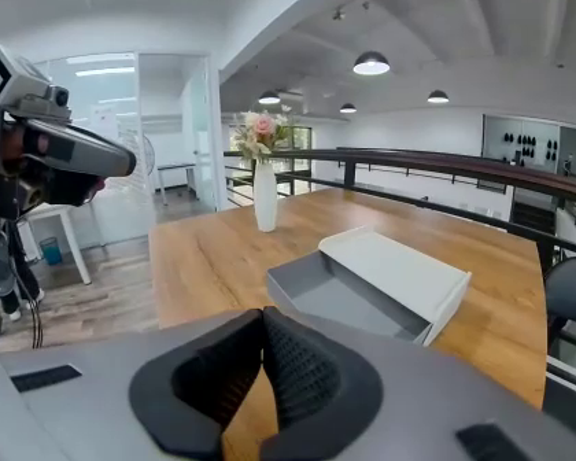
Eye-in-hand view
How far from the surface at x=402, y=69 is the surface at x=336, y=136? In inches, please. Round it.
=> about 116 in
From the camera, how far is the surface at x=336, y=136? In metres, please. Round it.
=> about 6.57 m
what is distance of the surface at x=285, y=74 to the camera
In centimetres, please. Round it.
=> about 480 cm
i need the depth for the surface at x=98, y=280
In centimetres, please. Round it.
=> about 149 cm
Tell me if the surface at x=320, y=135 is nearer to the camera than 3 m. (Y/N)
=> N
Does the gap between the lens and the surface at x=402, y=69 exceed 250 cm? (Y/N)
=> Y
